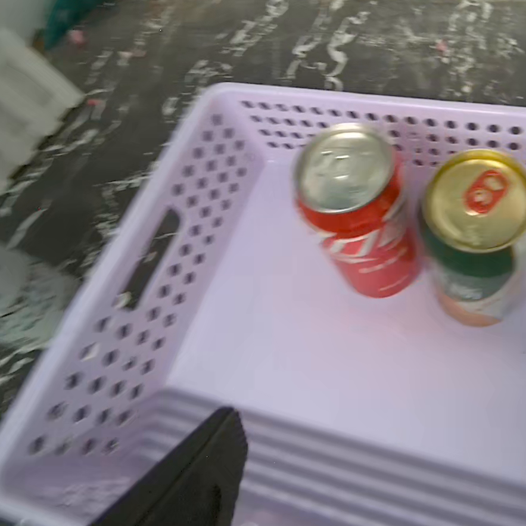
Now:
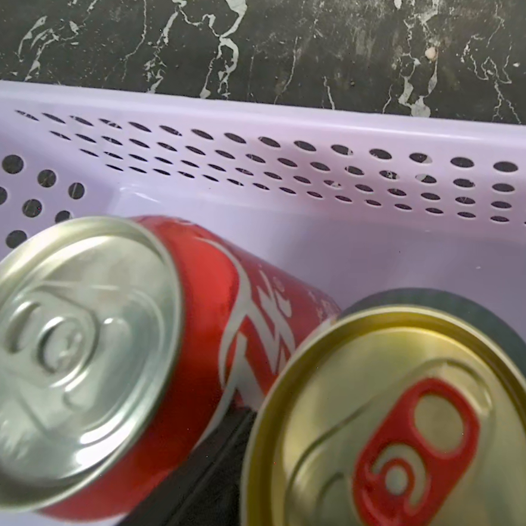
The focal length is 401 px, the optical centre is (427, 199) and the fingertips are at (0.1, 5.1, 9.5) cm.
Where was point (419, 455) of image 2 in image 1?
[487, 191]
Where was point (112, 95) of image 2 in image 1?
[307, 92]
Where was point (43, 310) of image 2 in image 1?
[332, 154]
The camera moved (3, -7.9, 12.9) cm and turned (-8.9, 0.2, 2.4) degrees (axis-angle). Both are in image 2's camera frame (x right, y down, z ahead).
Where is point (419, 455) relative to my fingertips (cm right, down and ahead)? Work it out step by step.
Same point in image 1: (487, 191)
Lens distortion: small
Corrected for the turn = (487, 191) rotated by (8.9, -0.2, -2.4) degrees = (485, 125)
Disparity in y = 125 − 455 = -330 px
Pixels from centre = 125 − 199 = -74 px
Depth = (focal length × move down − pixels from centre × move ahead) / disparity = (401 × (-7.9) − (-74) × 12.9) / (-330) = (-3167.9 − (-954.6)) / (-330) = -2213.3 / (-330) = 6.7 cm
Right of the camera ≈ -0.1 cm
Down from the camera ≈ 4.0 cm
From the fingertips = (right, down, depth) − fingertips = (-0.1, 4.0, 6.7) − (0.1, 5.1, 9.5) = (-0.2, -1.1, -2.8) cm
Between the fingers? no
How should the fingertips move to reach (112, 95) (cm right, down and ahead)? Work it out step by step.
Same point in image 1: (307, 92)
Lens distortion: small
Corrected for the turn = (307, 92) rotated by (8.9, -0.2, -2.4) degrees = (293, 27)
Disparity in x = 293 − 112 = 181 px
Pixels from centre = 293 − 427 = -134 px
Depth = (focal length × move right − pixels from centre × move ahead) / disparity = (401 × 3 − (-134) × 12.9) / 181 = (1203 − (-1728.6)) / 181 = 2931.6 / 181 = 16.2 cm
Right of the camera ≈ -12.7 cm
Down from the camera ≈ -3.9 cm
From the fingertips = (right, down, depth) − fingertips = (-12.7, -3.9, 16.2) − (0.1, 5.1, 9.5) = (-12.8, -9.0, 6.7) cm
Between the fingers? no
